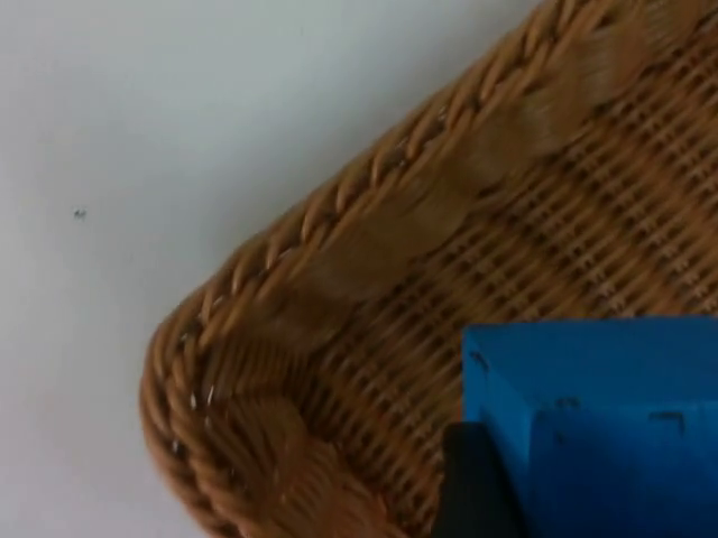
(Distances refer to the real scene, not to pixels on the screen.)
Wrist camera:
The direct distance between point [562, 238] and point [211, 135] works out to 12.5 cm.
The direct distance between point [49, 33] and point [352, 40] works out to 10.6 cm.
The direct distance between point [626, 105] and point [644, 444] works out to 16.5 cm.
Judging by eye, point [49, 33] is 24.3 cm from the camera.
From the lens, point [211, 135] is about 24.1 cm away.
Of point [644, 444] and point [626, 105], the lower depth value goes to point [644, 444].
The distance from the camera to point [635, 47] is 21.1 cm.
